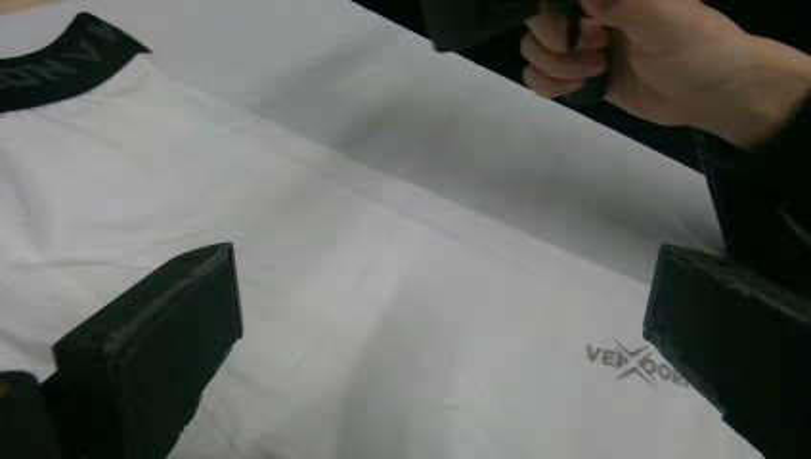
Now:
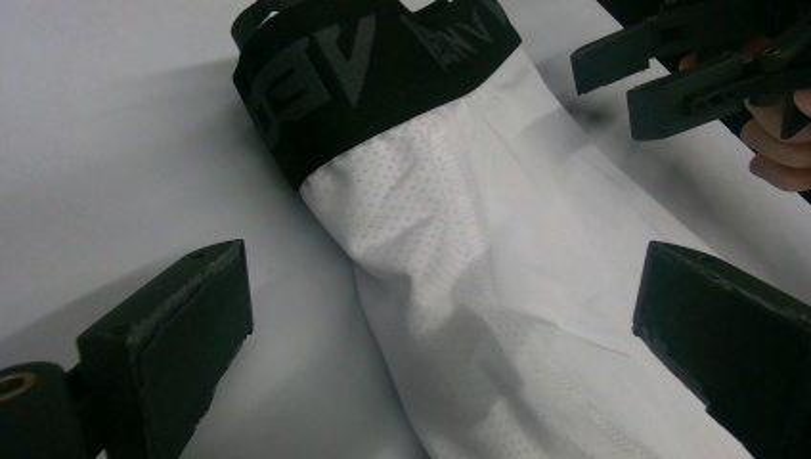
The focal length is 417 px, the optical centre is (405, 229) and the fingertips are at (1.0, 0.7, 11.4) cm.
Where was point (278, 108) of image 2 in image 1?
out of view
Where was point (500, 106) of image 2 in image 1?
[107, 108]
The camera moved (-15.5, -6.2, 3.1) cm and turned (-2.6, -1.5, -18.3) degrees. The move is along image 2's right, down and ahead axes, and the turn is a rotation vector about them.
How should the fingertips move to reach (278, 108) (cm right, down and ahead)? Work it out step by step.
Same point in image 1: out of view, so can't triangulate
Depth ≈ 10.0 cm
Right of the camera = (x - centre x) · depth / focal length = (278 - 405) · 10.0 / 417 = -3.0 cm
Down from the camera = (y - centre y) · depth / focal length = (108 - 229) · 10.0 / 417 = -2.9 cm
Offset = (right, down, depth) - fingertips = (-3.0, -2.9, 10.0) - (1.0, 0.7, 11.4) = (-4.0, -3.6, -1.4) cm
Would closing now pinch that exact spot? no
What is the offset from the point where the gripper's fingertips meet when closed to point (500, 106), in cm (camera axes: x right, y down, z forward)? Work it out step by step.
Same point in image 1: (107, 108)
Lens distortion: small
Corrected for the turn = (107, 108) rotated by (2.6, 1.5, 18.3) degrees = (173, 3)
Shift in x = 173 - 500 = -327 px
Pixels from centre = 173 - 405 = -232 px
Depth = (focal length · move right - pixels from centre · move ahead) / shift = (417 · (-15.5) - (-232) · 3.1) / (-327) = (-6463.5 - (-719.2)) / (-327) = -5744.3 / (-327) = 17.6 cm
Right of the camera = (x - centre x) · depth / focal length = (500 - 405) · 17.6 / 417 = 4.0 cm
Down from the camera = (y - centre y) · depth / focal length = (106 - 229) · 17.6 / 417 = -5.2 cm
Offset = (right, down, depth) - fingertips = (4.0, -5.2, 17.6) - (1.0, 0.7, 11.4) = (3.0, -5.9, 6.2) cm
Would closing now pinch that exact spot? no
